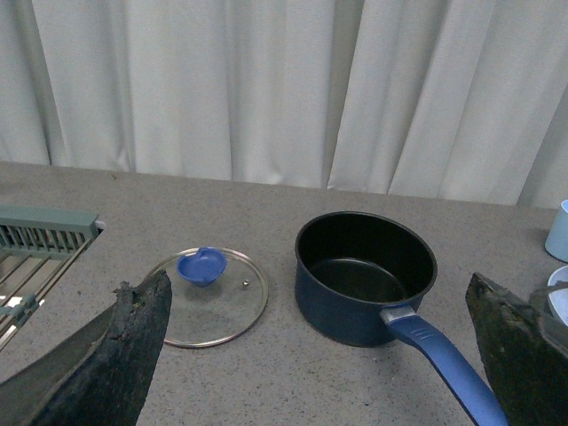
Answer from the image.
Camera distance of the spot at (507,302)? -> About 0.084 metres
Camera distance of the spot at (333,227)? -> About 0.502 metres
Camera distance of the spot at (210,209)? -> About 0.648 metres
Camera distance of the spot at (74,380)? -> About 0.061 metres
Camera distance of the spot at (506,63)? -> About 0.579 metres
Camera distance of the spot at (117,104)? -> About 0.680 metres
